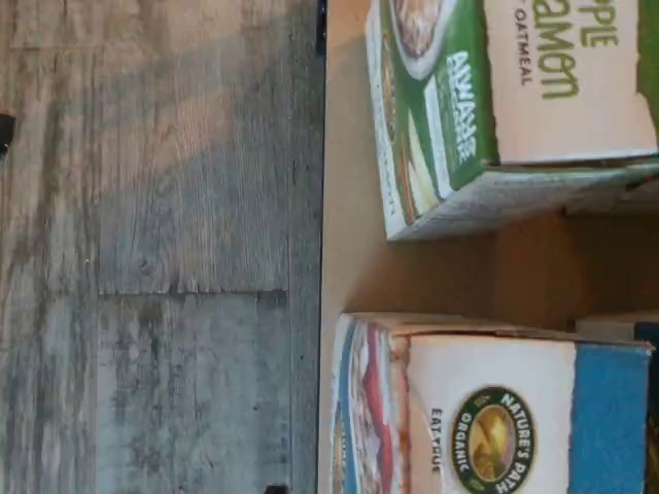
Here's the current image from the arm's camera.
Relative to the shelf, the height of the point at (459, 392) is 0.198 m.
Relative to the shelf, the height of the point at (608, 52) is 0.200 m.
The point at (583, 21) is 0.201 m above the shelf.
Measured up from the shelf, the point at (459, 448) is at 0.197 m.
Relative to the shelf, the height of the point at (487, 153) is 0.202 m.
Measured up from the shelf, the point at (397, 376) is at 0.199 m.
